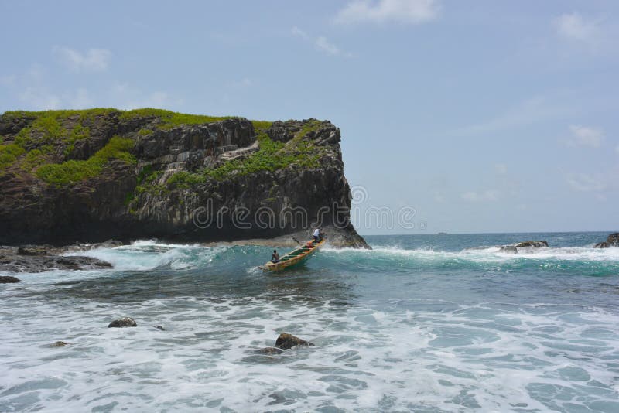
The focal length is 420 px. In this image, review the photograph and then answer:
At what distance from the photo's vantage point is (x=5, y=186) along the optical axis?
4081 centimetres

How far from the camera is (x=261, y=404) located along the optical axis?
573 cm

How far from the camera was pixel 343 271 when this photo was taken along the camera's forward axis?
2241cm

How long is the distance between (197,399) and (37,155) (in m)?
48.2

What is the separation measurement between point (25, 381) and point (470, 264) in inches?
948

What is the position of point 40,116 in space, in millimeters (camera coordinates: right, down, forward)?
(-32452, -10880, 50094)

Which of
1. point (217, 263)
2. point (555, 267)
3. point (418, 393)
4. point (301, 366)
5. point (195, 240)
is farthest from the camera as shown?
point (195, 240)

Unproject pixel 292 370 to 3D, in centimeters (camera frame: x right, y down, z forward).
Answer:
(-28, 278, 704)

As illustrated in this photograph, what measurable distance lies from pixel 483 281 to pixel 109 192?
38087 millimetres

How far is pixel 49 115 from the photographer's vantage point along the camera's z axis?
50375mm

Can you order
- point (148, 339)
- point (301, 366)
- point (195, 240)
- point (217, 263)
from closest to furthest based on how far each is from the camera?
point (301, 366) < point (148, 339) < point (217, 263) < point (195, 240)

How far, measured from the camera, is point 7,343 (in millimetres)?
8773

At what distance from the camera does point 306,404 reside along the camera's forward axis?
5.73 m

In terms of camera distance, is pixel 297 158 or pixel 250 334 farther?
pixel 297 158

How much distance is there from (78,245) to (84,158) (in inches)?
423

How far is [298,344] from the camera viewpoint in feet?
27.8

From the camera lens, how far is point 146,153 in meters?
45.5

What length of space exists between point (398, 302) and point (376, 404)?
8.11 meters

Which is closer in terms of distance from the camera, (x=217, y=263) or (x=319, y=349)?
(x=319, y=349)

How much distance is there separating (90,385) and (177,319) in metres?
4.84

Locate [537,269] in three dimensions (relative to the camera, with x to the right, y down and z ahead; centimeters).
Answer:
(1240, 343, 2259)

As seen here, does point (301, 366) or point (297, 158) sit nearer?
point (301, 366)

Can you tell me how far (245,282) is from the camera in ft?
62.3
